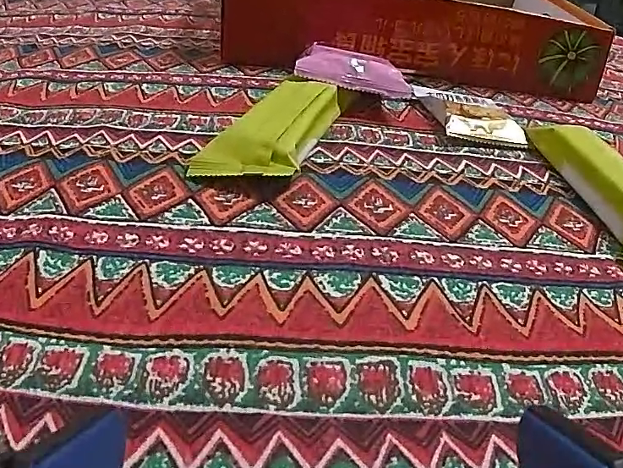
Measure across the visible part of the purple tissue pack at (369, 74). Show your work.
Actual size ≈ 7.1 cm
Opposite edges: (301, 58), (410, 84)
Size in the image = √((410 - 301)² + (84 - 58)²) = 112 px
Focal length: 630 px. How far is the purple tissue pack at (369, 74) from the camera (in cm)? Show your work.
Distance = focal length · actual size / size in the image = 630 · 7.1 / 112 = 39.9 cm
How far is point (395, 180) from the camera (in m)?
0.327
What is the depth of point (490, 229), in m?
0.297
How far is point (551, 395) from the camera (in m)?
0.208
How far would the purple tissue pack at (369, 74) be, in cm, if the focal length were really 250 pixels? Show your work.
Distance = focal length · actual size / size in the image = 250 · 7.1 / 112 = 15.8 cm
